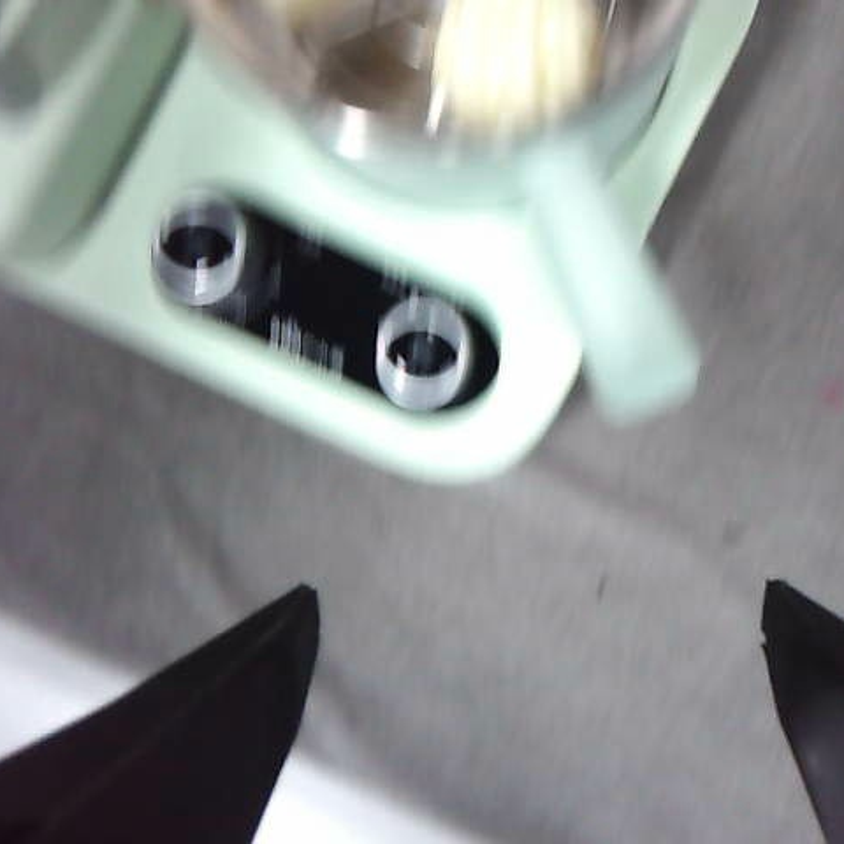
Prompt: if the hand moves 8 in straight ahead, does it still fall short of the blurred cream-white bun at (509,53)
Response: No

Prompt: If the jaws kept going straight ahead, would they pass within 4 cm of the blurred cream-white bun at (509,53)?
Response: No

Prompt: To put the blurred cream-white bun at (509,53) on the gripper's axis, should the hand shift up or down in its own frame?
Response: Up

